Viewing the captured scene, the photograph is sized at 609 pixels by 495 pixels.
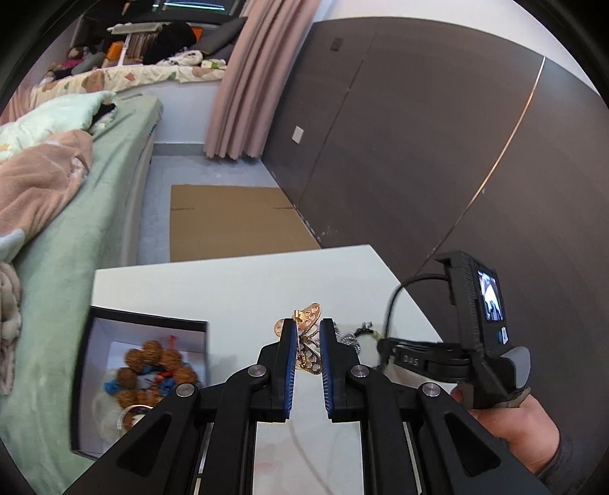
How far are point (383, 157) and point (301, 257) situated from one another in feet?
2.10

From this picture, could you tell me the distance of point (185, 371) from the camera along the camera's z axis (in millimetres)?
140

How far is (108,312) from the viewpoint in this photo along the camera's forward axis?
12.8cm

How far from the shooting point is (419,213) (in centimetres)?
67.6

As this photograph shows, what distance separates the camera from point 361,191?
34.56 inches

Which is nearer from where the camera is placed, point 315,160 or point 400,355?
point 400,355

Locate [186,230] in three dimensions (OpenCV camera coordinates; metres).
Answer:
(-0.509, -0.146, 0.896)

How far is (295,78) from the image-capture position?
1163 millimetres

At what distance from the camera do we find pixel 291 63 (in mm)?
1097

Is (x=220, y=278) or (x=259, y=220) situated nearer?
(x=220, y=278)

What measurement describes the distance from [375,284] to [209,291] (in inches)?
9.50

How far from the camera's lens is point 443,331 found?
622 mm

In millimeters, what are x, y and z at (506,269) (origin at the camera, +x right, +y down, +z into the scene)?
(527, 13, 451)

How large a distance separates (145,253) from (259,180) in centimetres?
89.3

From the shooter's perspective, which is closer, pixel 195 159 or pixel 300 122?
pixel 300 122

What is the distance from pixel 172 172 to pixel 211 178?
0.26 metres

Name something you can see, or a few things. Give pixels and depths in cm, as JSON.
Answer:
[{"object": "dark wall panel", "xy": [418, 152], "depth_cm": 64.0}, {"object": "open black jewelry box", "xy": [149, 374], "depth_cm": 13.5}, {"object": "gold butterfly brooch", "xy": [307, 344], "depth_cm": 12.3}, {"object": "white table", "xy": [228, 289], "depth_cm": 25.6}]

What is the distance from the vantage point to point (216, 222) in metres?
0.99
